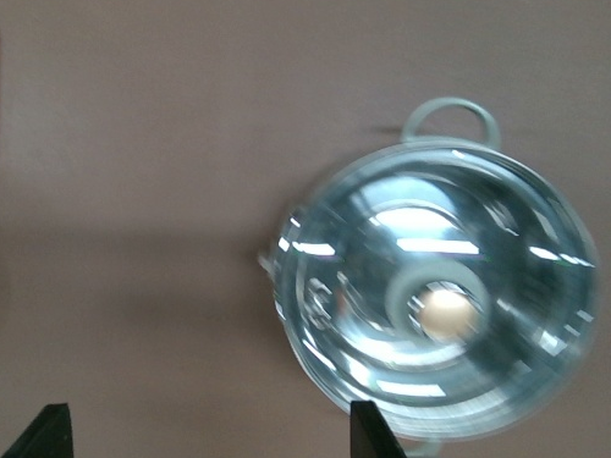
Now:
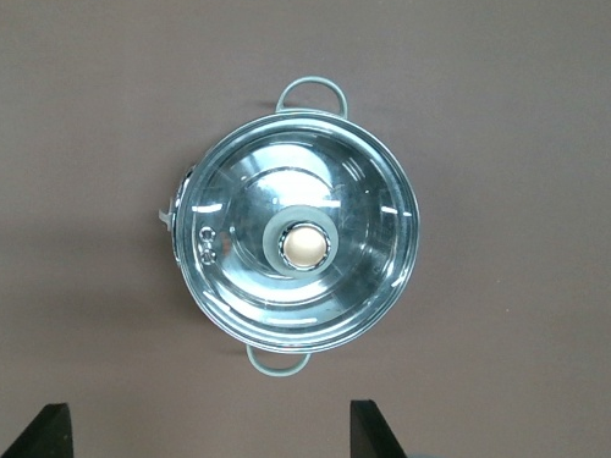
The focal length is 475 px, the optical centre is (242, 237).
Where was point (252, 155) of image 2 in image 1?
[372, 193]
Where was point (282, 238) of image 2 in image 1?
[412, 299]
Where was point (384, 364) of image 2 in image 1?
[527, 444]
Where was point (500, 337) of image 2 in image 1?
out of view
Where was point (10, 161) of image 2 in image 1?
[102, 196]
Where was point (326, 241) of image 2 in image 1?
[473, 307]
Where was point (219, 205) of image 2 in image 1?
[331, 252]
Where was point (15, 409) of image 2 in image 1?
[100, 457]
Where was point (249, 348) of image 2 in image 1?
hidden
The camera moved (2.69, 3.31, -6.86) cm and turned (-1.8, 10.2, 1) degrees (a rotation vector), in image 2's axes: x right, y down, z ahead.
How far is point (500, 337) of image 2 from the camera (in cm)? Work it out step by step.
Match in image 1: out of view, so can't triangulate
Depth ≈ 62.2 cm
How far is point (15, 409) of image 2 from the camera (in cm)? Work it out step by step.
Match in image 1: (100, 457)
Lens distortion: small
With the camera's turn undone = (100, 457) rotated by (1.8, -10.2, -1) degrees = (9, 458)
Parallax in y = 458 - 409 = 49 px
Pixels from centre = 458 - 237 = 221 px
Depth = (focal length · move down - pixels from centre · move ahead) / parallax = (475 · 3.31 - 221 · (-6.86)) / 49 = (1572.25 - (-1516.06)) / 49 = 3088.31 / 49 = 63.0 cm
